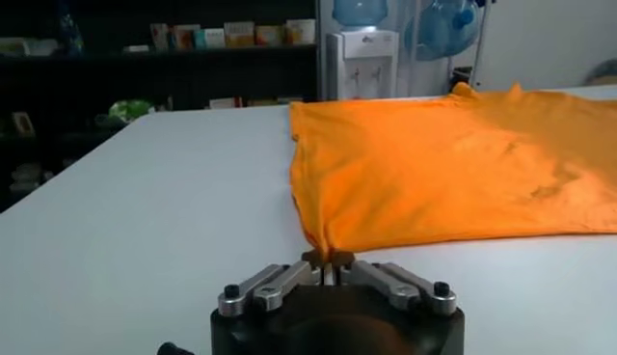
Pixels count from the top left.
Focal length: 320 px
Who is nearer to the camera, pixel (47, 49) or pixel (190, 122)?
pixel (190, 122)

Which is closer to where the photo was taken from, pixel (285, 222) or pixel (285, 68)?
pixel (285, 222)

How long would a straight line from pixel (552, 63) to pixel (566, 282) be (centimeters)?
233.2 centimeters

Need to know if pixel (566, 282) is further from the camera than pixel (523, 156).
no

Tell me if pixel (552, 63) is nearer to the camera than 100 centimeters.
no

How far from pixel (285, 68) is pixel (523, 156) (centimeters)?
156.2 centimeters

